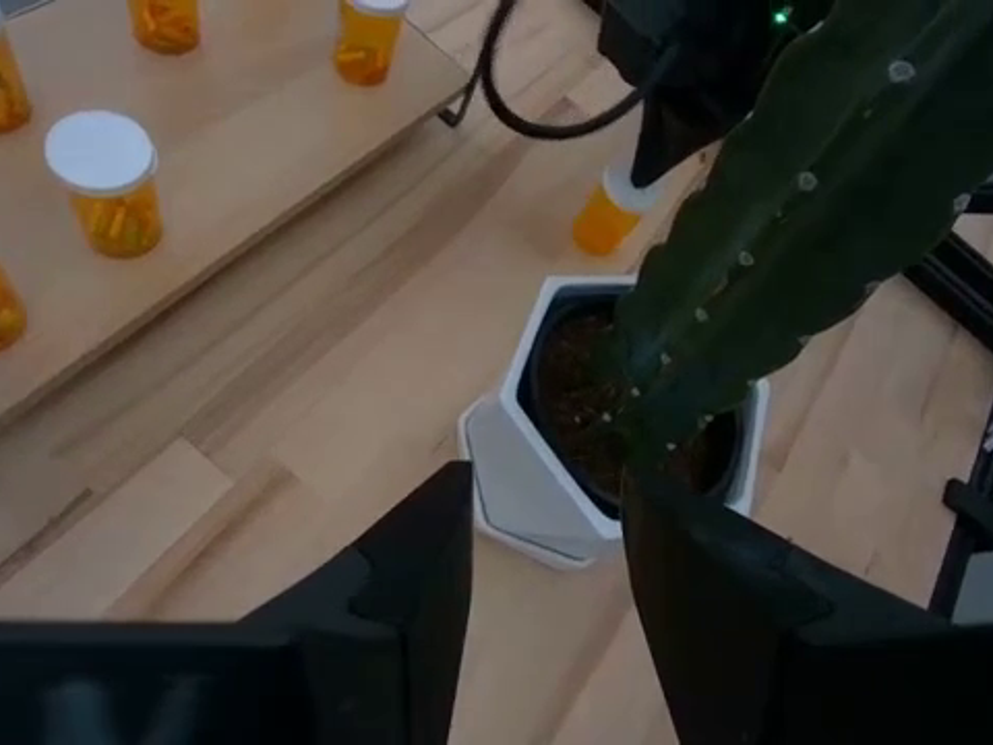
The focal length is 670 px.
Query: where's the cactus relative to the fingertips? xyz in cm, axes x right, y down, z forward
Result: 8.6, -8.6, 4.4
